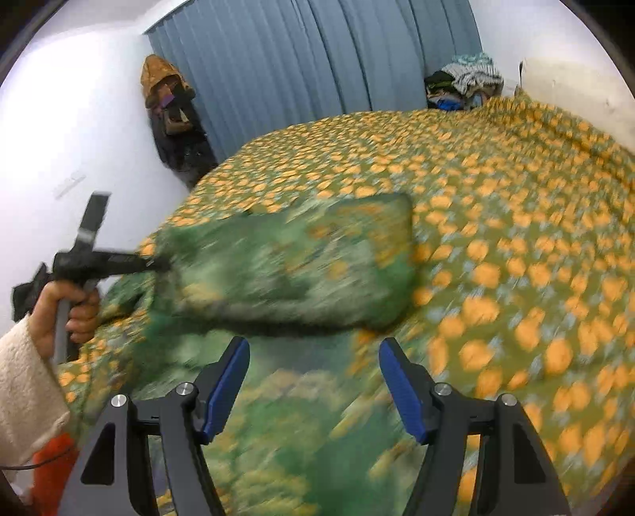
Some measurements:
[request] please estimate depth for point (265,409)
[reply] approx. 20.1 cm
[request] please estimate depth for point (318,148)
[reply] approx. 91.6 cm
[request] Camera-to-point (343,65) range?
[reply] approx. 156.4 cm
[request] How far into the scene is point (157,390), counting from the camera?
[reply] approx. 23.7 cm
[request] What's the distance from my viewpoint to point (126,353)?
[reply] approx. 30.1 cm
